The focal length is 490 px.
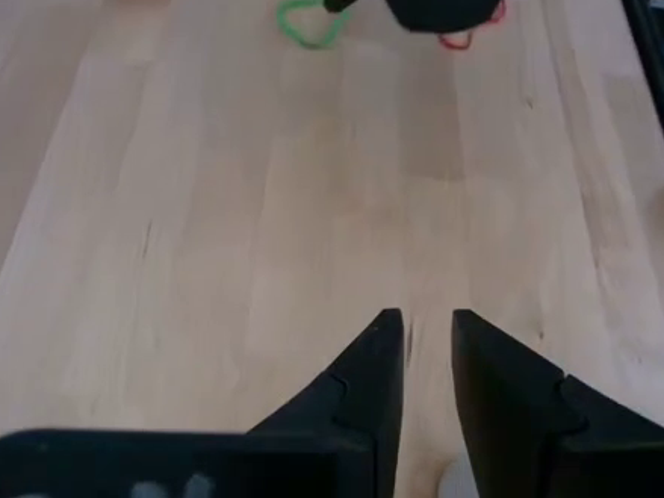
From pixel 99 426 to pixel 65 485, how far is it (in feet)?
0.828

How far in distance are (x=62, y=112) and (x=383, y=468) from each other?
1.147ft

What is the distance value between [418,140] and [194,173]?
0.162 metres

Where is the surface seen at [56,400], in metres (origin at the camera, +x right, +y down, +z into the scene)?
(-0.141, 0.078, 0.262)

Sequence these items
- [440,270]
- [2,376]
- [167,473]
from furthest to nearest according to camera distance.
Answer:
[440,270] → [2,376] → [167,473]

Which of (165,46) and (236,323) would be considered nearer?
(236,323)

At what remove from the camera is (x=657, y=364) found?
1.008 feet

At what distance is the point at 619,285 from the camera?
0.329 metres

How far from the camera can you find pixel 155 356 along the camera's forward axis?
0.277m

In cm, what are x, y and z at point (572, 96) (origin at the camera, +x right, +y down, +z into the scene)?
(20.7, -13.2, 40.5)

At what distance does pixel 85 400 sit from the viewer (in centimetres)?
26.3

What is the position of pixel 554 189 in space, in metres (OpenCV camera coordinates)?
(0.169, -0.045, 0.359)

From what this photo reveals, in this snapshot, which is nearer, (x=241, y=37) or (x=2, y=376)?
(x=2, y=376)

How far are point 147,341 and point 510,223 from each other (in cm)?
24.8

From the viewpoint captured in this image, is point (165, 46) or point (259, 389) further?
point (165, 46)

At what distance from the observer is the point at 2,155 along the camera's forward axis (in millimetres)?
319

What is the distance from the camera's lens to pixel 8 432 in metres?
0.253

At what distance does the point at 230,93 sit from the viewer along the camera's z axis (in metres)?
0.362

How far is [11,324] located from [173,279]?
0.280 ft

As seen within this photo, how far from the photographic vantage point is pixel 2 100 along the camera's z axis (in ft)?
1.103

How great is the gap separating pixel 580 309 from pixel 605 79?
233 millimetres

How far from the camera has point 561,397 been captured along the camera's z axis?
6.4cm

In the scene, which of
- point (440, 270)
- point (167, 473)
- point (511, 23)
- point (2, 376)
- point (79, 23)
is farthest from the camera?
point (511, 23)
